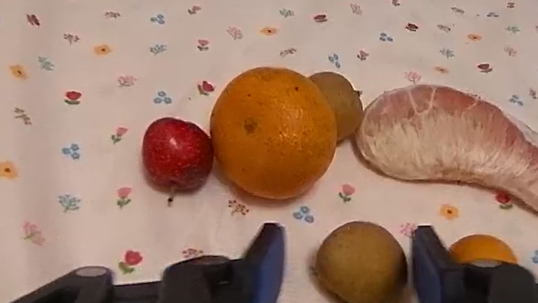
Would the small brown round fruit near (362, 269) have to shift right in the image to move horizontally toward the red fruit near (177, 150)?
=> no
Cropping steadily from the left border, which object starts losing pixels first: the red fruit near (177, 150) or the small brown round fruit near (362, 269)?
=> the red fruit
